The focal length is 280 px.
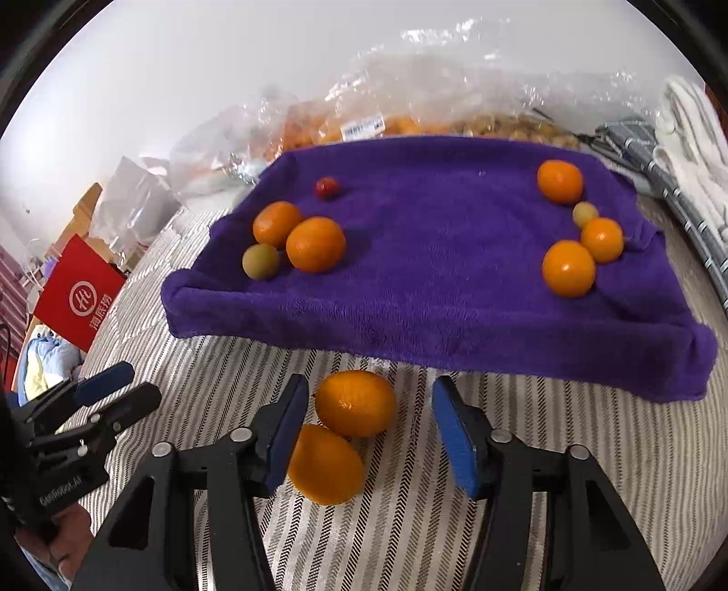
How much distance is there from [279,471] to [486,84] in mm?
385

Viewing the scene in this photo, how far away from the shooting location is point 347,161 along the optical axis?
0.833ft

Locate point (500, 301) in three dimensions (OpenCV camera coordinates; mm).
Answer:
(75, -4, 146)

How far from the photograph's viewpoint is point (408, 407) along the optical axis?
128 millimetres

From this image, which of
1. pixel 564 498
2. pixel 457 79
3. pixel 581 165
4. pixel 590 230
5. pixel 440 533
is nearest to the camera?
pixel 564 498

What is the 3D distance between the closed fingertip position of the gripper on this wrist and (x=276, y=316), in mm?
59

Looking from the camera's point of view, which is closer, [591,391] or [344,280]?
[591,391]

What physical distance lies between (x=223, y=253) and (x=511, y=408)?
21.6 centimetres

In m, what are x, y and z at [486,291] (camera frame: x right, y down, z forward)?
(0.069, -0.010, 0.152)

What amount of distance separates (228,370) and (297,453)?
9.1 centimetres

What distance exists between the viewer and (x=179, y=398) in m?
0.156

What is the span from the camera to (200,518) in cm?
10.4

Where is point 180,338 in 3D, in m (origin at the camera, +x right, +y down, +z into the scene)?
(-0.150, 0.023, 0.187)

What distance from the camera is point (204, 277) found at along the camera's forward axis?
0.171 metres

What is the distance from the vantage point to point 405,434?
0.395 feet

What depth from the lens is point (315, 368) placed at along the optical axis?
151 mm

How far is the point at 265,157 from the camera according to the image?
0.969 ft

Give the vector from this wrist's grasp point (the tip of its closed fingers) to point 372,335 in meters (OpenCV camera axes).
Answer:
(0.001, -0.024, 0.001)

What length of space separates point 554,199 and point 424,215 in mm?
112

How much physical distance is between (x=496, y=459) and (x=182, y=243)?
366 mm

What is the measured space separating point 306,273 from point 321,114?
260 mm

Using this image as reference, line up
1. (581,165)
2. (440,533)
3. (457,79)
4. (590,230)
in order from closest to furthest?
(440,533) < (590,230) < (581,165) < (457,79)

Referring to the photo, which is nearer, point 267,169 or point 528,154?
point 528,154

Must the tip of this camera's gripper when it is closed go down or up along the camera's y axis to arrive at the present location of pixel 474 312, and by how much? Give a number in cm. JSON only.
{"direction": "up", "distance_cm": 3.5}

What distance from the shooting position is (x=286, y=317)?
0.455 feet

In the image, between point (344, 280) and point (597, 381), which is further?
point (344, 280)

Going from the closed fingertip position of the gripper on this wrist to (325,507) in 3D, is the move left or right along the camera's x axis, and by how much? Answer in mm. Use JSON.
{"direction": "left", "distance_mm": 21}
